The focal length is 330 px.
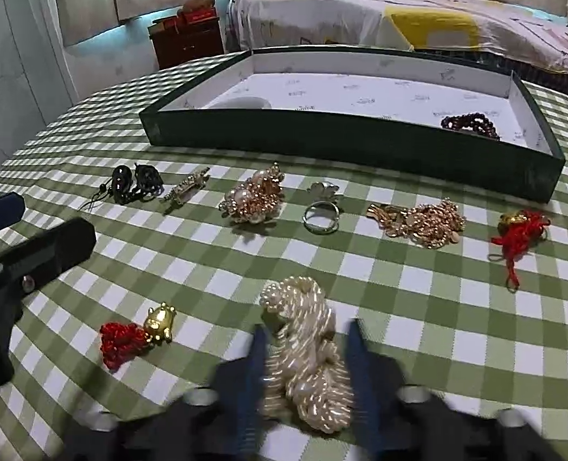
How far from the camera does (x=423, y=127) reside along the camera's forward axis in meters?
0.17

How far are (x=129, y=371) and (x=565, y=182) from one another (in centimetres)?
29.8

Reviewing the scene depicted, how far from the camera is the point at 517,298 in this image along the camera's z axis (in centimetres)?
12.3

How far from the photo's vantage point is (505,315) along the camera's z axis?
4.64 inches

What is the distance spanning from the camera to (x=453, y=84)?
0.31m

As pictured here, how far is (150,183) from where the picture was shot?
0.23 metres

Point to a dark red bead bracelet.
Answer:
(470, 122)

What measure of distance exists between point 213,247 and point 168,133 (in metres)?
0.14

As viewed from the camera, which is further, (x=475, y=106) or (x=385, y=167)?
(x=475, y=106)

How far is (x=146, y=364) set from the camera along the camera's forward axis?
4.99 inches

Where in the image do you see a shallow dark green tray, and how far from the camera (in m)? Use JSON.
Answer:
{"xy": [343, 136], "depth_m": 0.203}

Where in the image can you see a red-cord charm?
(522,230)

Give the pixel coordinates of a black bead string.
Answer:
(137,182)

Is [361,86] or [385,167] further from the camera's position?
[361,86]

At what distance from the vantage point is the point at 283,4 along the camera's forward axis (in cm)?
98.2

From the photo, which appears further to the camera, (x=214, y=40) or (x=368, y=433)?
(x=214, y=40)

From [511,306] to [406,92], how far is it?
256mm

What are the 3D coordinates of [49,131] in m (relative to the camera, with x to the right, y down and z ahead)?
(-0.406, -0.176, 0.450)

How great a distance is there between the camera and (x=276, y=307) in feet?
0.42

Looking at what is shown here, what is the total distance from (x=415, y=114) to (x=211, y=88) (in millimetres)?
220

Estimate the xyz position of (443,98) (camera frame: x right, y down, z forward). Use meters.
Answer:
(0.158, -0.137, 0.290)

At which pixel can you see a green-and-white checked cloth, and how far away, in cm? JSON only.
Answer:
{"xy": [424, 314], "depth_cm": 12.7}

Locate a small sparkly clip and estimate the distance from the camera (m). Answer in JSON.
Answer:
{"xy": [186, 190], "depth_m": 0.220}
